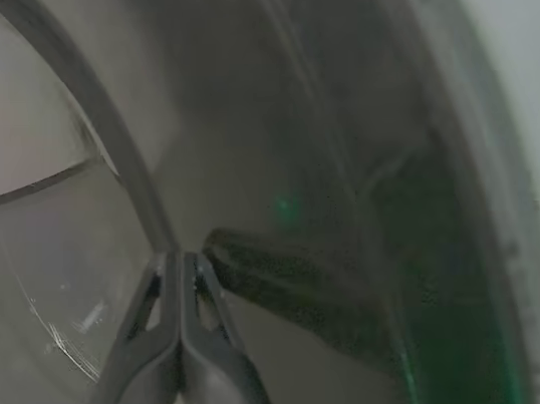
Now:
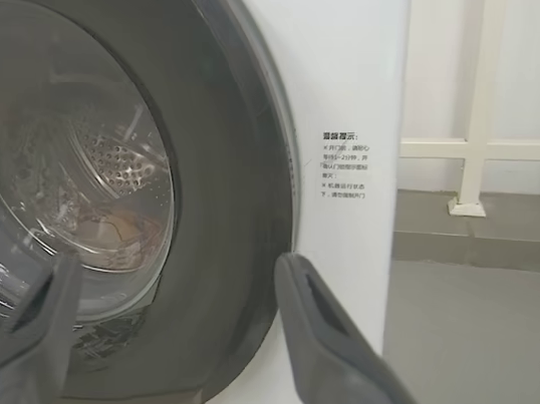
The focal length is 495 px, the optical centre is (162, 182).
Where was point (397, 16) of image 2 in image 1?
out of view
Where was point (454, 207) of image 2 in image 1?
out of view
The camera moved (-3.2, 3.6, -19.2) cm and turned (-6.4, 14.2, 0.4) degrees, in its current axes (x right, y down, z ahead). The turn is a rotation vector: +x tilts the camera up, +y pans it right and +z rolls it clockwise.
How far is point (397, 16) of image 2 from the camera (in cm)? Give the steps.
Same point in image 1: out of view, so can't triangulate
Depth by eye: about 27.1 cm
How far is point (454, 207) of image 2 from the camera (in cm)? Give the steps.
Same point in image 1: out of view, so can't triangulate
Depth by eye: about 99.2 cm
